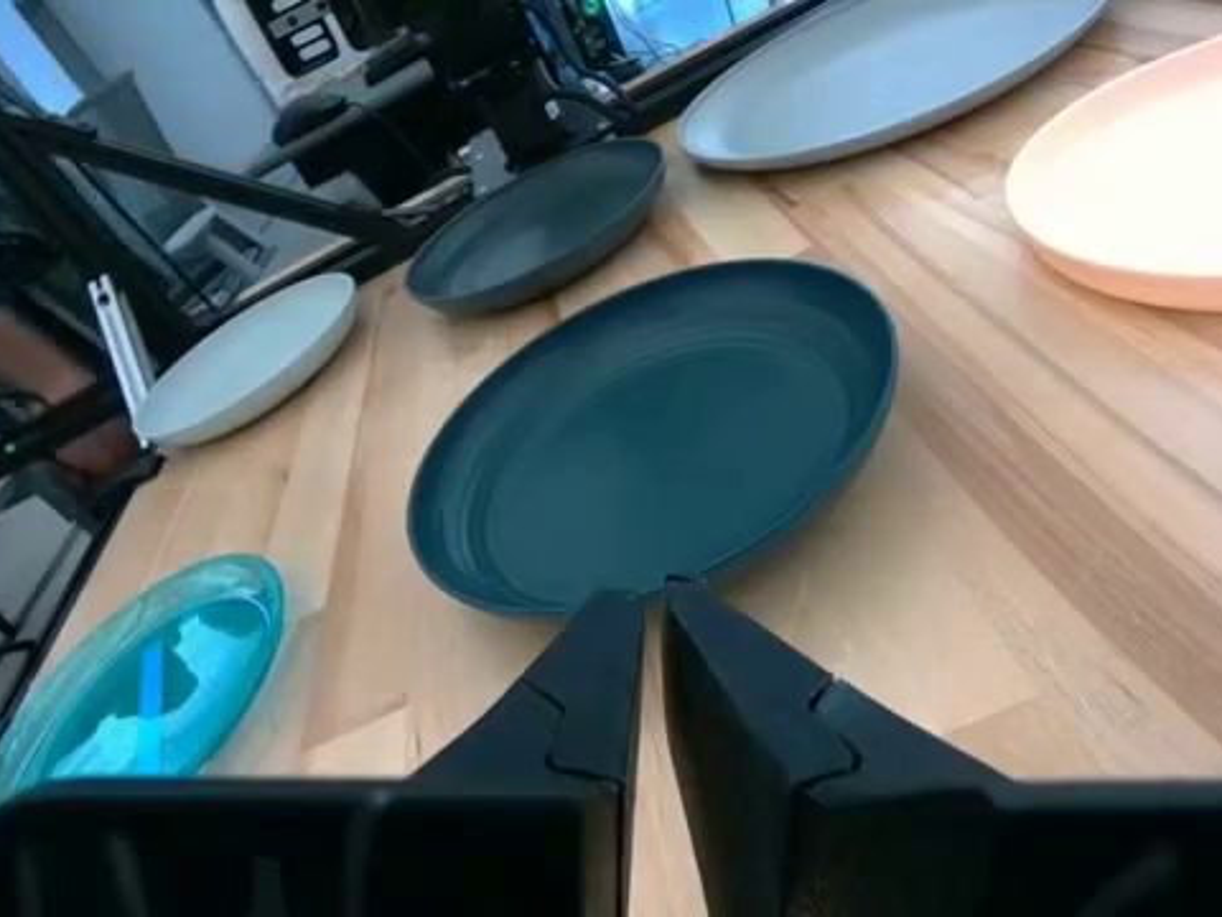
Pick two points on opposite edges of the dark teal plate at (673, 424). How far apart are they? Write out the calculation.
Real size ≈ 19.9 cm
Edges: (419, 557), (890, 321)
Apparent size = √((890 - 419)² + (557 - 321)²) = 527 px
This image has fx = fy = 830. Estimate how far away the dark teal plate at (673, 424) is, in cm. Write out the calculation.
Distance = focal length × real size / apparent size = 830 × 19.9 / 527 = 31.3 cm
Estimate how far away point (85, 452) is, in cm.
79.7
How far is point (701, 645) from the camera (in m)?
0.09
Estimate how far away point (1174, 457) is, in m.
0.24
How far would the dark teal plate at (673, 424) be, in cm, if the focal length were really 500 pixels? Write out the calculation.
Distance = focal length × real size / apparent size = 500 × 19.9 / 527 = 18.9 cm
